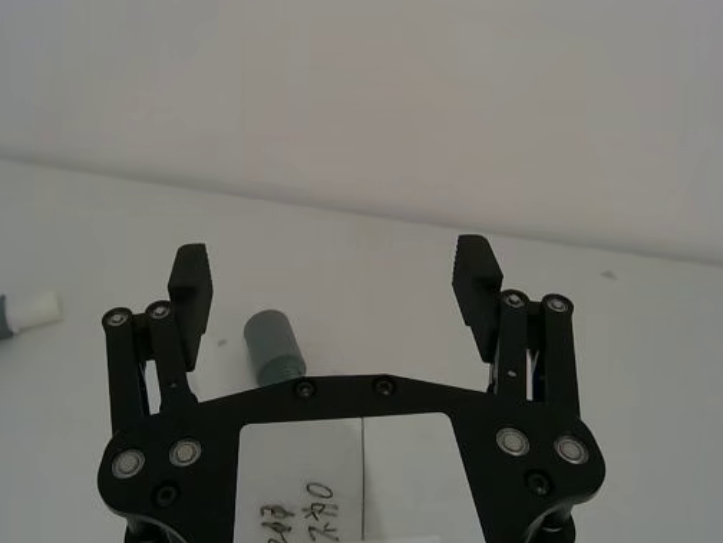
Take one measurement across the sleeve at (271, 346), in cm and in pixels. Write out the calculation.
Physical span ≈ 2.6 cm
Opposite edges: (248, 353), (295, 339)
Apparent span = √((295 − 248)² + (353 − 339)²) = 49 px
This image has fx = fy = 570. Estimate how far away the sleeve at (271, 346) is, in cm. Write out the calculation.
Distance = focal length × physical span / apparent span = 570 × 2.6 / 49 = 30.2 cm
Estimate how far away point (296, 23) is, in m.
0.394
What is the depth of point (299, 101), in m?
0.427
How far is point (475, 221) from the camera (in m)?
0.443
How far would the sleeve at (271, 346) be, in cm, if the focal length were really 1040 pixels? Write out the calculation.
Distance = focal length × physical span / apparent span = 1040 × 2.6 / 49 = 55.2 cm
